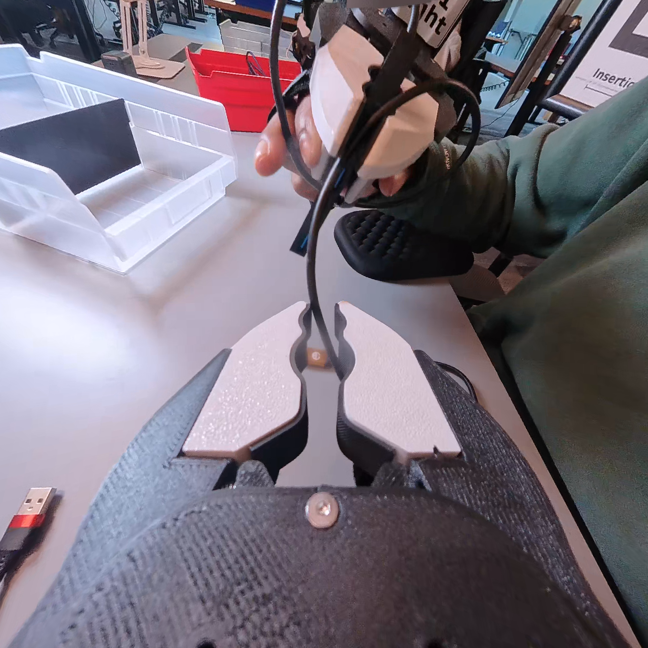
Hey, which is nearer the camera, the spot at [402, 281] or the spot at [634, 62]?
The spot at [402, 281].
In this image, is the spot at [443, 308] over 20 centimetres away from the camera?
Yes.
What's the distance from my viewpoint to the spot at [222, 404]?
~7.5 centimetres.
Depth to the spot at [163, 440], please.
~6.5 centimetres.
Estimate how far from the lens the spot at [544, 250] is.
~32.5 centimetres.
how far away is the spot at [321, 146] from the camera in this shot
~13.9 centimetres.
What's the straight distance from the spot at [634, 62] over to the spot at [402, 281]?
~53.6 centimetres.
